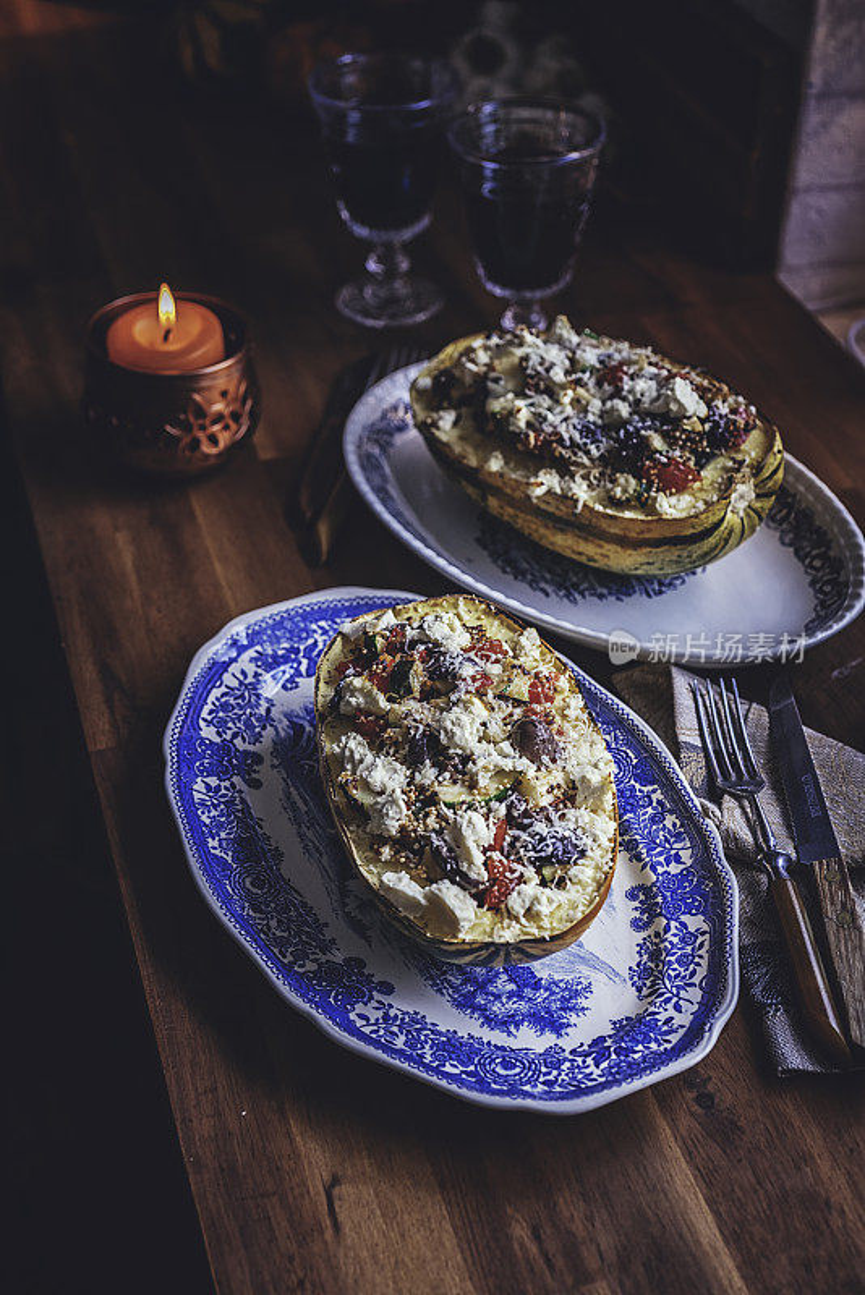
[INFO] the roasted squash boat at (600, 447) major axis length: 204 mm
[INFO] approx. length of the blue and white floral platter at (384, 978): 290 mm
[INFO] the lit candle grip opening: 66 mm
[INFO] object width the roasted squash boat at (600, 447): 118 mm
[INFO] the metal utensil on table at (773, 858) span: 191 mm
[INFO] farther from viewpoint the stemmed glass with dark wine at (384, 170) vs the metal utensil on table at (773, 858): the stemmed glass with dark wine
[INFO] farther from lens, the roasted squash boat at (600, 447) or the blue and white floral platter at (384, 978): the roasted squash boat
